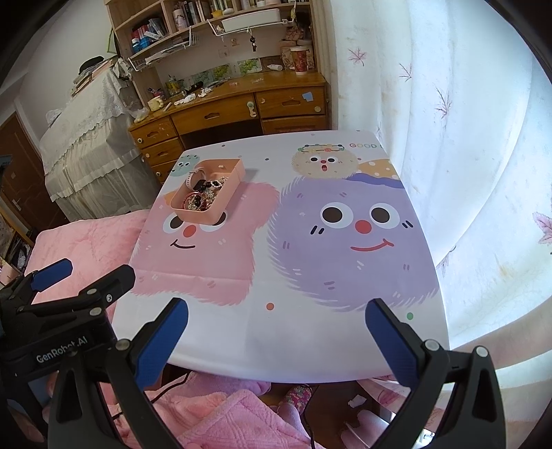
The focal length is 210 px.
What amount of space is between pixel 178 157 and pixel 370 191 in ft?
3.861

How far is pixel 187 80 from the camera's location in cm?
113.9

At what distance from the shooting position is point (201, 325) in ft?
1.057

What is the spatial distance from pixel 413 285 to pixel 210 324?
13.77 inches

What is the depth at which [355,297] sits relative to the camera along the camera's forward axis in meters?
0.310

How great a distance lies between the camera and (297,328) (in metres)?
0.300

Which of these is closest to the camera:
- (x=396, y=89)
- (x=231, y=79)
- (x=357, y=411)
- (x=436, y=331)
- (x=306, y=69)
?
(x=436, y=331)

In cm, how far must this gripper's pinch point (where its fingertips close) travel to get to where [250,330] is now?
21.4

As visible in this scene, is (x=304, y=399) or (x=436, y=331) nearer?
(x=436, y=331)

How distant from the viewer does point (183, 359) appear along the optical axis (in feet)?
0.950

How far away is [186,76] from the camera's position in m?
1.111

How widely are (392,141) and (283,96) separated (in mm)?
643

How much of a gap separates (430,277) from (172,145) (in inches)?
53.50

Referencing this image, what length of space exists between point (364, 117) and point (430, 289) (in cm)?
57.3

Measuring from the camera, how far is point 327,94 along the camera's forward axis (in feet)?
2.715

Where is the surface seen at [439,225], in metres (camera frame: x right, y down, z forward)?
(0.284, -0.022, 0.291)

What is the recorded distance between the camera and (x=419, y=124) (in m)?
0.278

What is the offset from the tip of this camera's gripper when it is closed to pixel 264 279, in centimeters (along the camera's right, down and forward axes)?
(-2.3, 3.3, 22.5)

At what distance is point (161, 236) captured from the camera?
0.453 meters

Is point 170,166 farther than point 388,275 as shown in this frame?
Yes

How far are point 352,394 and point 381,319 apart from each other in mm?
923

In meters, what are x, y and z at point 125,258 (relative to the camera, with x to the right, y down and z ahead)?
(-0.553, 0.075, 0.622)

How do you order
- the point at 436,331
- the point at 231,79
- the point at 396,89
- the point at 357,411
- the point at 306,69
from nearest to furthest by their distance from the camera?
the point at 436,331, the point at 396,89, the point at 357,411, the point at 306,69, the point at 231,79

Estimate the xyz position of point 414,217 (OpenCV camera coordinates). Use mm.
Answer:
(287, -43, 372)

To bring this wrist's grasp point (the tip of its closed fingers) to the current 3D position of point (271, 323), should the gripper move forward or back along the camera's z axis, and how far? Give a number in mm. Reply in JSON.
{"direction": "forward", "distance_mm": 181}

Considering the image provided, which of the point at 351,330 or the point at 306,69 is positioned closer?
the point at 351,330

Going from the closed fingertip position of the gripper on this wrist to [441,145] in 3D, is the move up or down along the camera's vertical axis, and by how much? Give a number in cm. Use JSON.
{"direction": "up", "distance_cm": 18.2}
